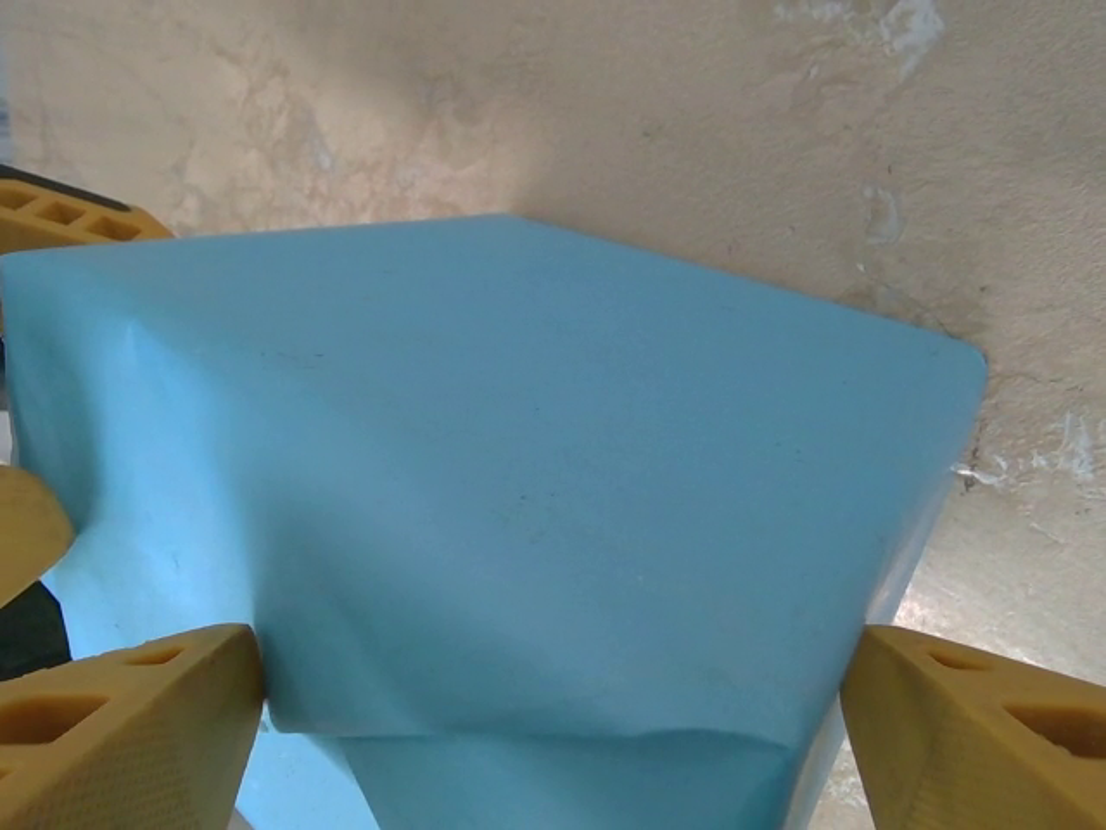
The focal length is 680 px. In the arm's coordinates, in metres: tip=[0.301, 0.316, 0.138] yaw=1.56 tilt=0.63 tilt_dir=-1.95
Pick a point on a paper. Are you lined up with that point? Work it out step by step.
Paper: pixel (519, 485)
Going straight down, the gripper lands at: (553, 656)
Gap right in the image ≈ 0.001 m
Gap up in the image ≈ 0.027 m
Image right, in the arm's axes = (cos(yaw), sin(yaw)) = (cos(1.56), sin(1.56)) = (0.011, 1.000)
Image up, in the arm's axes = (-sin(yaw), cos(yaw)) = (-1.000, 0.011)
Move = gap right × image right + gap up × image up = 0.001 × (0.011, 1.000) + 0.027 × (-1.000, 0.011) = (-0.027, 0.001) m
New position = tip + move = (0.301, 0.316) + (-0.027, 0.001) = (0.274, 0.317) m
Distance to move = √((-0.027)² + 0.001²) = 0.027 m
Lined up (within 0.02 m)? 0.027 ≥ 0.02, so no
